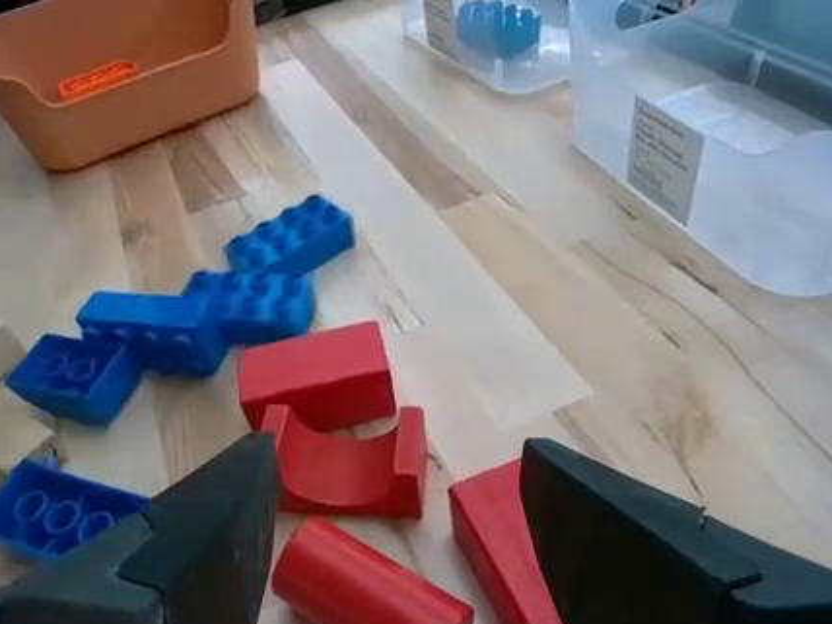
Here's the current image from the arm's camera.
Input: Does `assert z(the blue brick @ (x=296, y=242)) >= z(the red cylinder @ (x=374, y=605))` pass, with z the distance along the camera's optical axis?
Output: yes
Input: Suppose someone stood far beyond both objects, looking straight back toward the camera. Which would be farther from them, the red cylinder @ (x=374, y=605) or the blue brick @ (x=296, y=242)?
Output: the red cylinder
